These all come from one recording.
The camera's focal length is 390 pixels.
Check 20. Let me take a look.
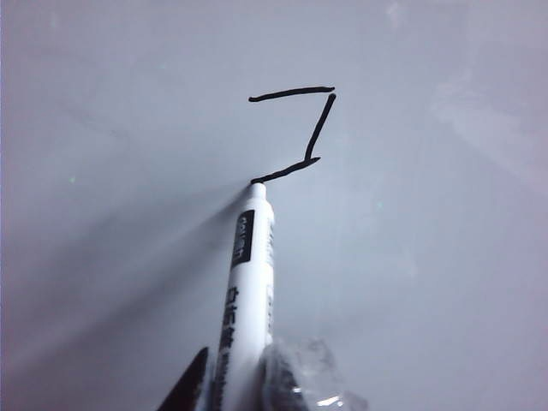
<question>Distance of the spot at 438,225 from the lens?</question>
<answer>~0.178 metres</answer>
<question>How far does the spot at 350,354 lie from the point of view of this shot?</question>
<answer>~0.202 metres</answer>
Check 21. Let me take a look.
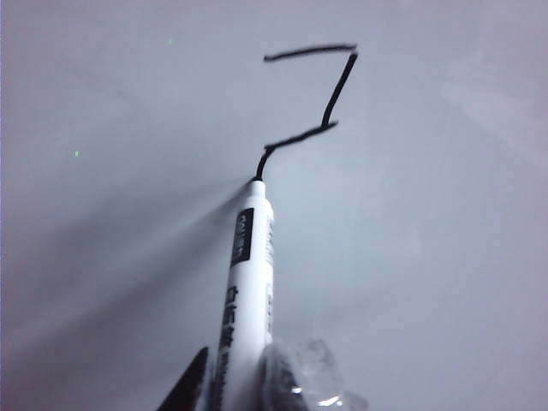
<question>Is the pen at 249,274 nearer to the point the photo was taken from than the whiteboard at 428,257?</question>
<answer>yes</answer>
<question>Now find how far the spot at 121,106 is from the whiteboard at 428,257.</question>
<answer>~0.153 metres</answer>
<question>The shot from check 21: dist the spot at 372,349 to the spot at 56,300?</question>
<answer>~0.156 metres</answer>
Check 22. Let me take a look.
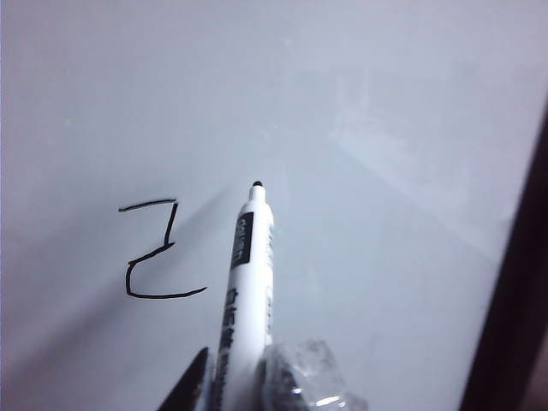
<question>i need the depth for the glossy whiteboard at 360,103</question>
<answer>~0.222 metres</answer>
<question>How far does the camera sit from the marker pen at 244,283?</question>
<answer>~0.117 metres</answer>
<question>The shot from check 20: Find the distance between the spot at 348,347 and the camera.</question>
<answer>~0.201 metres</answer>
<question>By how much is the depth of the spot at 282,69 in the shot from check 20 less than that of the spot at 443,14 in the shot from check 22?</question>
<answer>0.050 metres</answer>
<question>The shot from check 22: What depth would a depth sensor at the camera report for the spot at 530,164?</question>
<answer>~0.235 metres</answer>
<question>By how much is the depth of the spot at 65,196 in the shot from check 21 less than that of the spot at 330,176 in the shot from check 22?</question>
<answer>0.065 metres</answer>
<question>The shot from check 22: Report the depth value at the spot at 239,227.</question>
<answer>~0.141 metres</answer>
